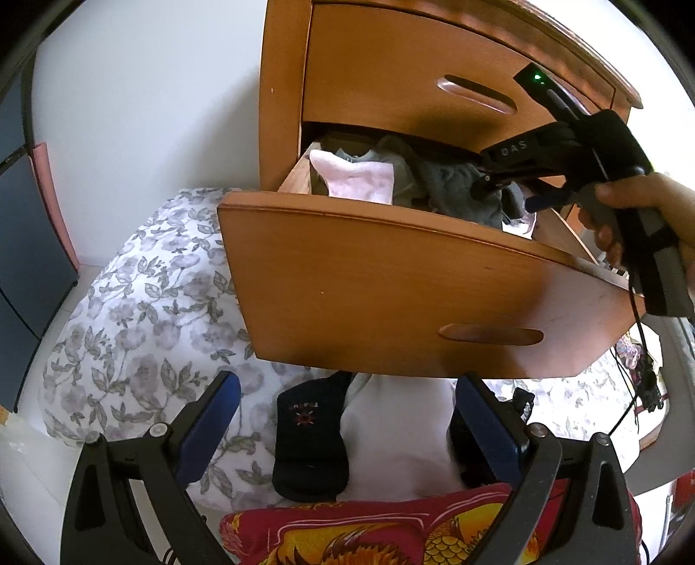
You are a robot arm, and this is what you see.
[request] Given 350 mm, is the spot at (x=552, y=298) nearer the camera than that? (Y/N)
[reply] Y.
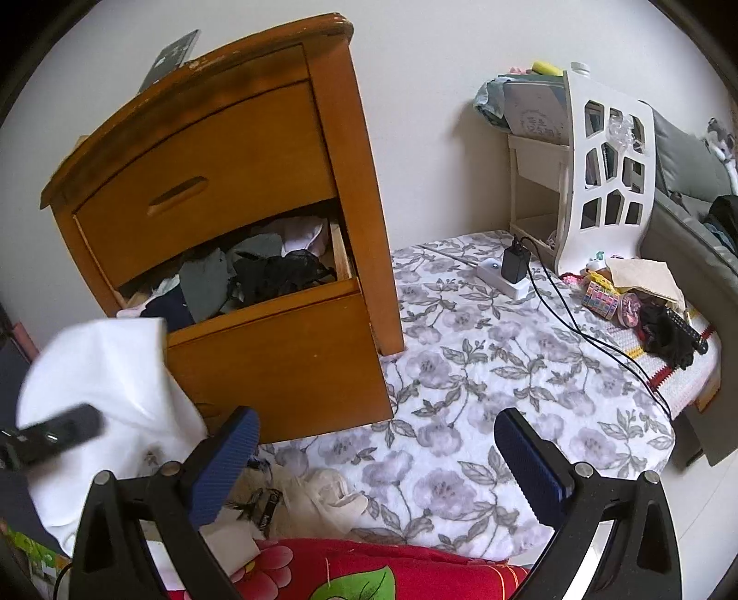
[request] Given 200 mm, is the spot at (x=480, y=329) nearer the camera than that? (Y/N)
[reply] N.
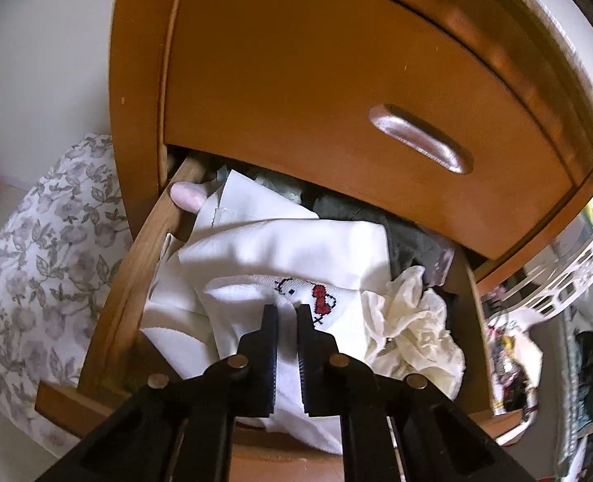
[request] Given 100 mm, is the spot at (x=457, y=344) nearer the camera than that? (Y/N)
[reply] N.
